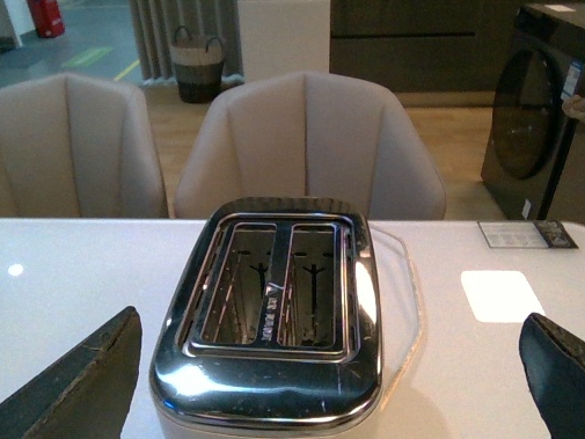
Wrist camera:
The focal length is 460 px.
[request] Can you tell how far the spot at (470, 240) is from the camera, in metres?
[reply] 0.72 metres
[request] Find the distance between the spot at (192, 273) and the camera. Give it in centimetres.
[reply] 37 centimetres
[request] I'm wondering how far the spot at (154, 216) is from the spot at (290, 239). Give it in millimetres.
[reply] 545 millimetres
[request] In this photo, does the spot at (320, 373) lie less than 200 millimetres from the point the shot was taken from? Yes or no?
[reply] no
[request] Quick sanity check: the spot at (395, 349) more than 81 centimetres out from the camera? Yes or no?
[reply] no
